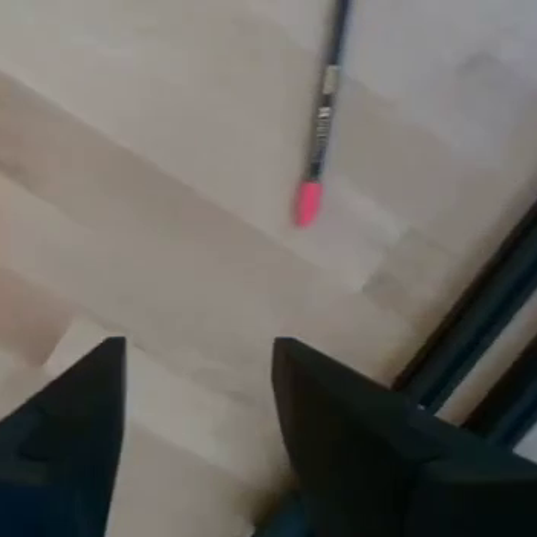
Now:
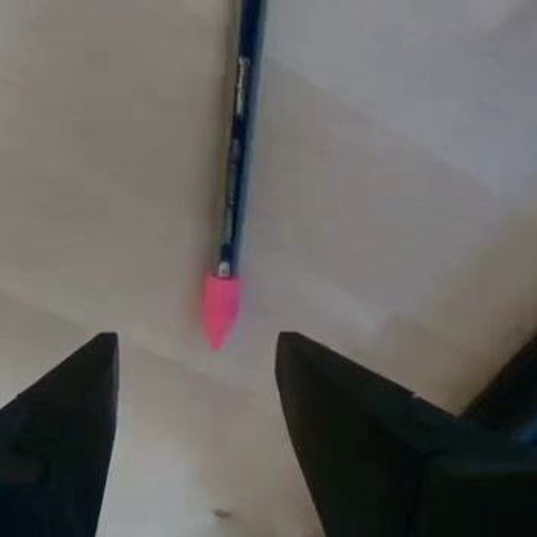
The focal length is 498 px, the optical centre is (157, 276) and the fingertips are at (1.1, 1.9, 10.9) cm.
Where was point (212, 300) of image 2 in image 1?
[304, 196]
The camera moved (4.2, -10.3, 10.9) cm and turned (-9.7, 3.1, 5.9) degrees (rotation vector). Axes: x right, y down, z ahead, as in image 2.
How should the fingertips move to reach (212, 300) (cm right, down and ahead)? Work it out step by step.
Same point in image 1: (304, 196)
Lens distortion: small
Corrected for the turn = (304, 196) rotated by (9.7, -3.1, -5.9) degrees = (267, 94)
Shift in y = 94 - 300 = -206 px
Pixels from centre = 94 - 276 = -182 px
Depth = (focal length * move down - pixels from centre * move ahead) / shift = (498 * (-10.3) - (-182) * 10.9) / (-206) = (-5129.4 - (-1983.8)) / (-206) = -3145.6 / (-206) = 15.3 cm
Right of the camera = (x - centre x) * depth / focal length = (212 - 157) * 15.3 / 498 = 1.7 cm
Down from the camera = (y - centre y) * depth / focal length = (300 - 276) * 15.3 / 498 = 0.7 cm
From the fingertips = (right, down, depth) - fingertips = (1.7, 0.7, 15.3) - (1.1, 1.9, 10.9) = (0.6, -1.2, 4.4) cm
If I closed now, would that point be between the fingertips? no
